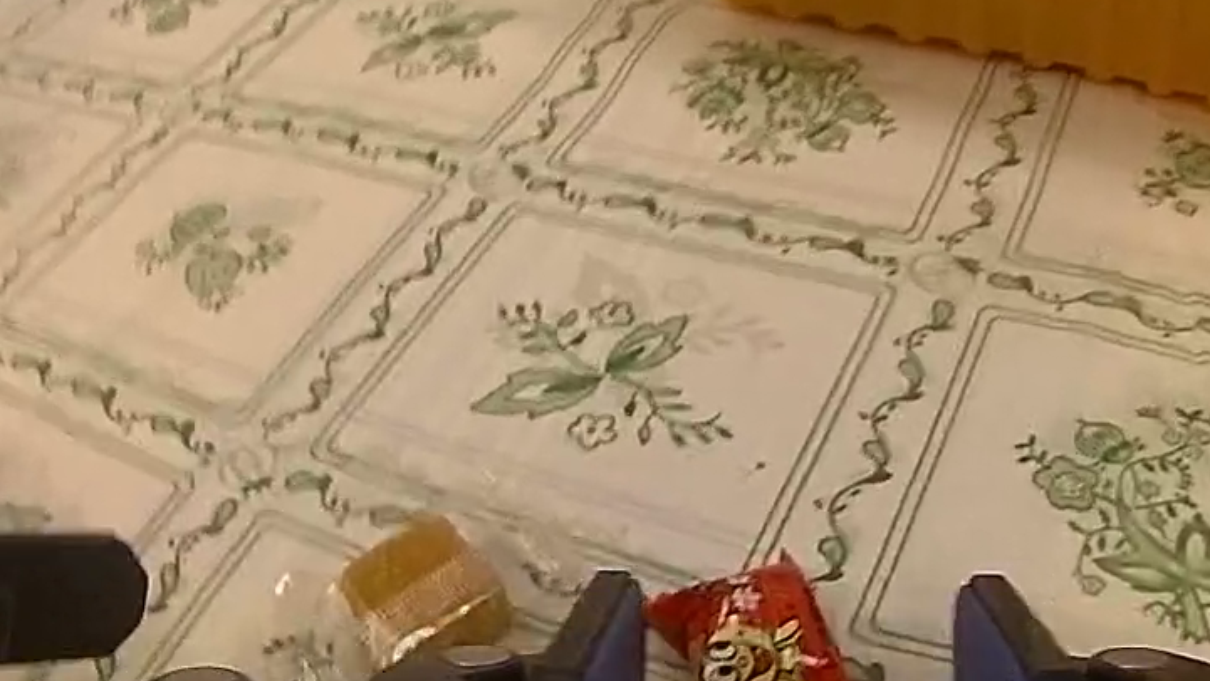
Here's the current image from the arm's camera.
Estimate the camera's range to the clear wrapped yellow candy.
About 17.8 cm.

